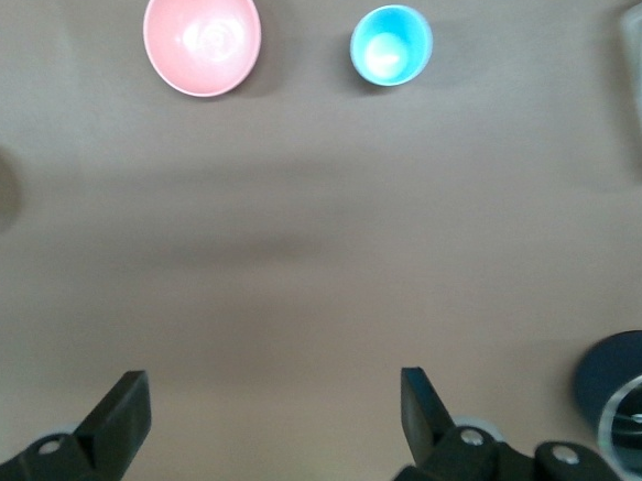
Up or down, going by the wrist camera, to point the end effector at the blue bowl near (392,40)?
Nudge it up.
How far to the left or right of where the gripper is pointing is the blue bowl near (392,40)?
11.4 cm right or so.
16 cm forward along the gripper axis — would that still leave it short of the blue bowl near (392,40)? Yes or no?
Yes.
